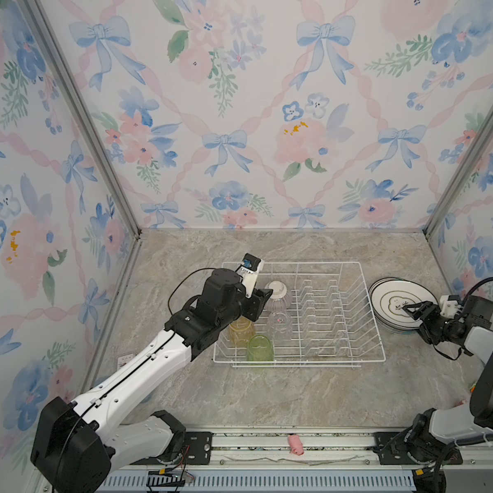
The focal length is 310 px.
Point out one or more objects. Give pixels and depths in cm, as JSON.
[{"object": "clear glass cup", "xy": [279, 323], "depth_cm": 85.4}]
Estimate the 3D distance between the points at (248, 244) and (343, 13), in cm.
74.0
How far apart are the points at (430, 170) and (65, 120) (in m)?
1.14
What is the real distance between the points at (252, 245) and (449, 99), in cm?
76.5
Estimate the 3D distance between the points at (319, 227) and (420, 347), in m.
0.58
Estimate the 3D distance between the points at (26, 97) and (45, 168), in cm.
15.7
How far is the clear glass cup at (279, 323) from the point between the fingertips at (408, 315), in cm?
39.8
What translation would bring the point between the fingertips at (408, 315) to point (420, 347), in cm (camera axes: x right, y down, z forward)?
3.8, 9.7, 0.1
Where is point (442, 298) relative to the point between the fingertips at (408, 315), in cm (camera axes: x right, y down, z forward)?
7.9, -5.5, -4.4
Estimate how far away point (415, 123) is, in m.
0.93
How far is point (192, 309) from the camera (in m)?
0.61
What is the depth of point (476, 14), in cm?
73.3
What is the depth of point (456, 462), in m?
0.73
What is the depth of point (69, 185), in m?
0.86
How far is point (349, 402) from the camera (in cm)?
83.1
